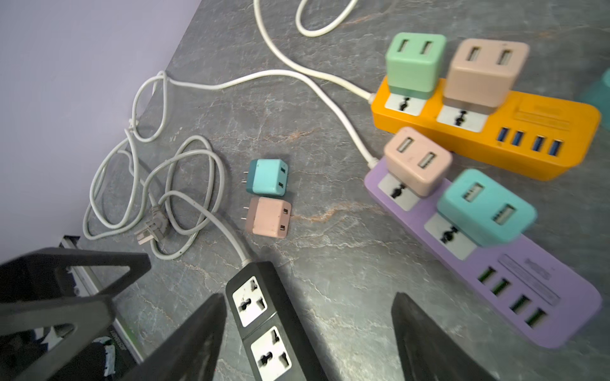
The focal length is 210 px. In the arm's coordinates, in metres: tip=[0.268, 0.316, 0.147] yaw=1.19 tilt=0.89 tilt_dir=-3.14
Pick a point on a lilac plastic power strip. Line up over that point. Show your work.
Lilac plastic power strip: at (545, 299)
Going straight down, the gripper lands at: (363, 281)
Error right in the picture ≈ 0.120 m
Error up in the picture ≈ -0.006 m
Picture right, in the arm's axes = (cos(yaw), sin(yaw)) = (cos(1.19), sin(1.19)) = (0.372, 0.928)
Picture up, in the arm's axes = (-sin(yaw), cos(yaw)) = (-0.928, 0.372)
Move = error right × picture right + error up × picture up = 0.120 × (0.372, 0.928) + (-0.006) × (-0.928, 0.372) = (0.050, 0.109) m
Goal = tip + move = (0.268, 0.316) + (0.050, 0.109) = (0.318, 0.425) m
Distance to move = √(0.050² + 0.109²) = 0.120 m
Lined up before moving (within 0.02 m)? 0.120 ≥ 0.02, so no
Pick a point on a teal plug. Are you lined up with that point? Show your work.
Teal plug: at (486, 210)
Going straight down, the gripper lands at: (363, 281)
Error right in the picture ≈ 0.089 m
Error up in the picture ≈ 0.042 m
Picture right, in the arm's axes = (cos(yaw), sin(yaw)) = (cos(1.19), sin(1.19)) = (0.372, 0.928)
Picture up, in the arm's axes = (-sin(yaw), cos(yaw)) = (-0.928, 0.372)
Move = error right × picture right + error up × picture up = 0.089 × (0.372, 0.928) + 0.042 × (-0.928, 0.372) = (-0.006, 0.098) m
Goal = tip + move = (0.268, 0.316) + (-0.006, 0.098) = (0.262, 0.414) m
Distance to move = √((-0.006)² + 0.098²) = 0.098 m
Lined up (within 0.02 m)? 0.098 ≥ 0.02, so no
